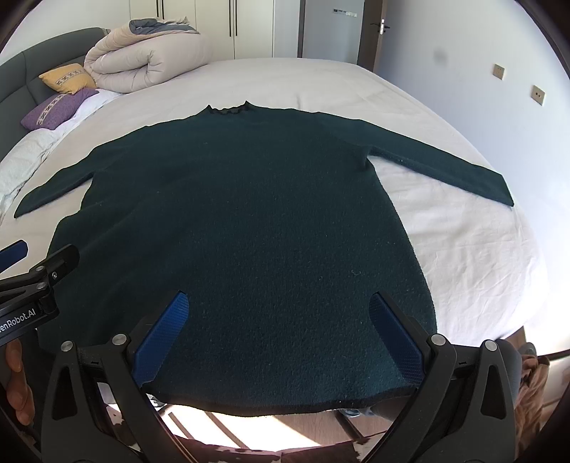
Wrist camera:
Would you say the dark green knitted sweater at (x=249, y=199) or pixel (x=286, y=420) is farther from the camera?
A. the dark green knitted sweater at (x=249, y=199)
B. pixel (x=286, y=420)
A
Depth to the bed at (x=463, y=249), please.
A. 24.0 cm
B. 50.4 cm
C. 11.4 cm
A
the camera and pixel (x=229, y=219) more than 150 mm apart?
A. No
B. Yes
B
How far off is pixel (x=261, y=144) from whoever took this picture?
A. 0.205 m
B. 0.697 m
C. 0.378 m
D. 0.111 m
C
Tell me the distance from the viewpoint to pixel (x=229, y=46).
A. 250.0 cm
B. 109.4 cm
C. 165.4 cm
C
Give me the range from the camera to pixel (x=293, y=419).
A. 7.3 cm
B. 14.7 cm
B
